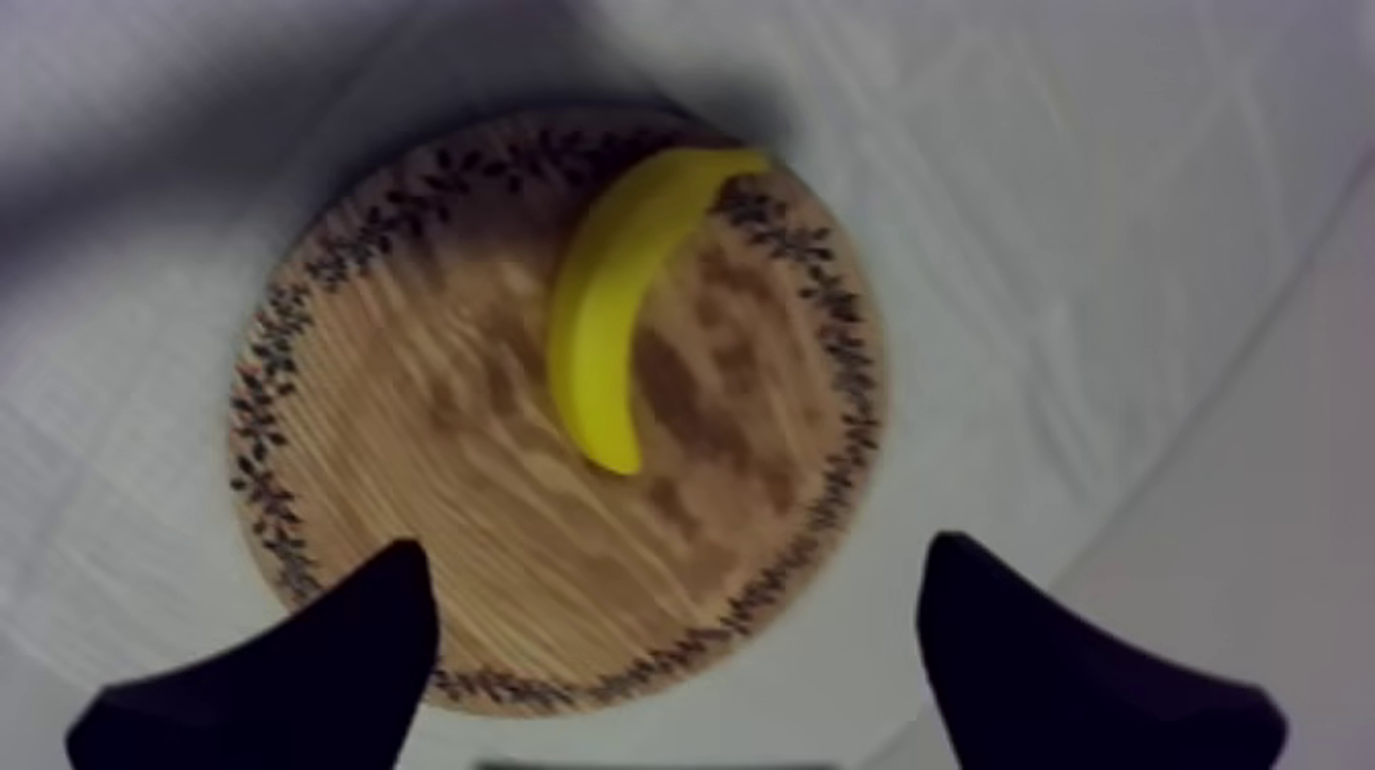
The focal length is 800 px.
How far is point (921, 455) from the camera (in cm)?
41.9
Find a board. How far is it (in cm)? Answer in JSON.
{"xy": [389, 410], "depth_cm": 29.9}
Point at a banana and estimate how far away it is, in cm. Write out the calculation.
Location: (600, 308)
Edges: (569, 437), (695, 148)
Size in the image = √((695 - 569)² + (437 - 148)²) = 315 px
Real size ≈ 12.0 cm
Depth = focal length × real size / size in the image = 800 × 12.0 / 315 = 30.5 cm
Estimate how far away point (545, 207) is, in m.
0.287
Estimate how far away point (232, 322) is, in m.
0.262
